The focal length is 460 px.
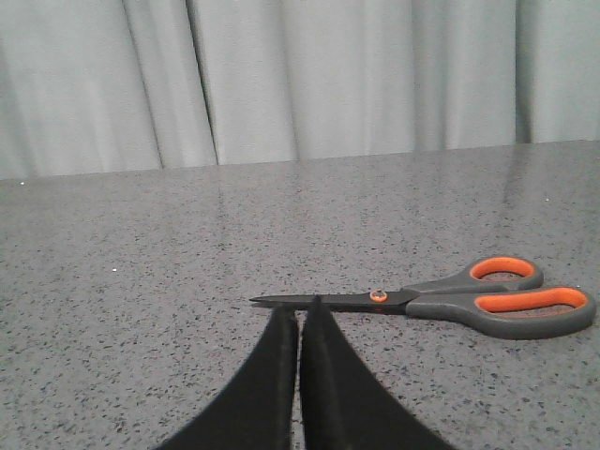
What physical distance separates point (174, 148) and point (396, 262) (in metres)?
0.371

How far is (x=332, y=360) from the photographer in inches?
3.37

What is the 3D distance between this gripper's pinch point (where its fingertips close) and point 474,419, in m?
0.133

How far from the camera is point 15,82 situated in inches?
22.30

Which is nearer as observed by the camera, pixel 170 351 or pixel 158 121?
pixel 170 351

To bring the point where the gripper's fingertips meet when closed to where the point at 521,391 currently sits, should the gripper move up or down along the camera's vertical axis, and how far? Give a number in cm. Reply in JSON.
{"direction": "down", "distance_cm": 5.4}

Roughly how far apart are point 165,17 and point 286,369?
1.768 ft

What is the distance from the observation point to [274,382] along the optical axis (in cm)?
7.8

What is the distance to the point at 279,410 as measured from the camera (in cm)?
7.0

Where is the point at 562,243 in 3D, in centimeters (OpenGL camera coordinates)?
(19.8, -2.8, -35.3)

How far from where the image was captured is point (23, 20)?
0.540 meters

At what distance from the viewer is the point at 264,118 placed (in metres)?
0.586

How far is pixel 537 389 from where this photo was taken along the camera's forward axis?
220 millimetres

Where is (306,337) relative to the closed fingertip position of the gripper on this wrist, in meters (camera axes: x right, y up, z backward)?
(0.001, 0.006, 0.021)

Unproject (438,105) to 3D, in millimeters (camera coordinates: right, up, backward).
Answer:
(179, 131, -604)

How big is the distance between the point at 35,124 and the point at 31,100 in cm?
2.9

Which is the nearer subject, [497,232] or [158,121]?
[497,232]

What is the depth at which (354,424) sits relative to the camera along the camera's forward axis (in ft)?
0.219

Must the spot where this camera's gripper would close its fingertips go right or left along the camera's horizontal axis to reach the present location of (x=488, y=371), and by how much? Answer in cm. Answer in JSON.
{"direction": "right", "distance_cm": 9.4}

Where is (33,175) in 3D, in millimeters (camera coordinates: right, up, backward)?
(-349, 40, -610)

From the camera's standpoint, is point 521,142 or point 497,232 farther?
point 521,142

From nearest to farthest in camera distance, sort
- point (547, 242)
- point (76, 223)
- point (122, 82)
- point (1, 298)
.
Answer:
point (1, 298)
point (547, 242)
point (76, 223)
point (122, 82)

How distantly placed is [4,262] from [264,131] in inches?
12.67

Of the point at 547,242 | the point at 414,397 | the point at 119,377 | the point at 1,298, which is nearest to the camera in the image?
the point at 414,397

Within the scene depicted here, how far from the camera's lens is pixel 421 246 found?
0.361 metres

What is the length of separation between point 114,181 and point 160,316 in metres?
0.323

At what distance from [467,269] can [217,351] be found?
0.168m
